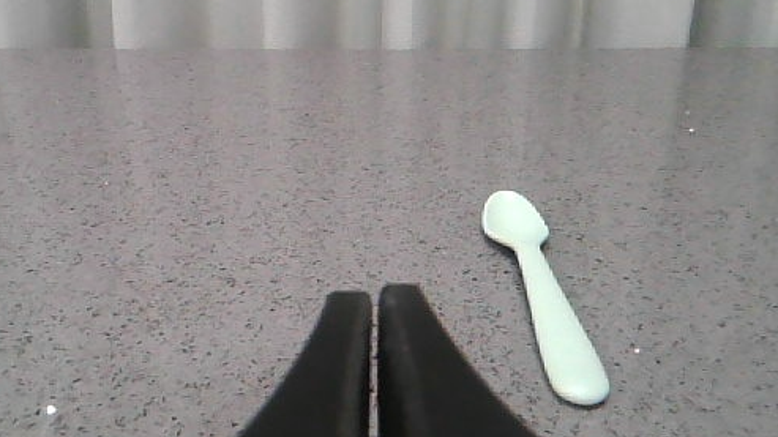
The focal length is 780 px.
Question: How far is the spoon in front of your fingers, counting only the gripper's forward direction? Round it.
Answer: 14 centimeters

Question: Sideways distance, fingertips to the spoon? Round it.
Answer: right 8 centimeters

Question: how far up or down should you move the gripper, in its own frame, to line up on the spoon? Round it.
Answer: down 12 centimeters

